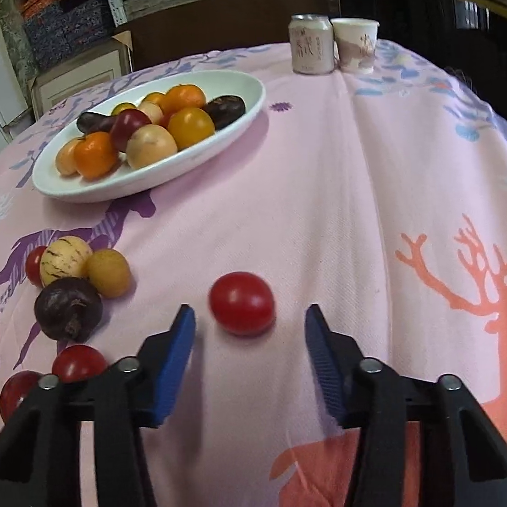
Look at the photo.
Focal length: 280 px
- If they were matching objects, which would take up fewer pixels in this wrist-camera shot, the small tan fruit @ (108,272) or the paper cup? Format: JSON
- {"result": "the paper cup"}
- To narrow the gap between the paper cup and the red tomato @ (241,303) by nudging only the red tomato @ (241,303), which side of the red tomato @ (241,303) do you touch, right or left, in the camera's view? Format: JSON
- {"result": "left"}
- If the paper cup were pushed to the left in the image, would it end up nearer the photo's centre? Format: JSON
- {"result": "yes"}
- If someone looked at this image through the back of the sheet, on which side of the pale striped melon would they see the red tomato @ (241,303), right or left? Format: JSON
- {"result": "left"}
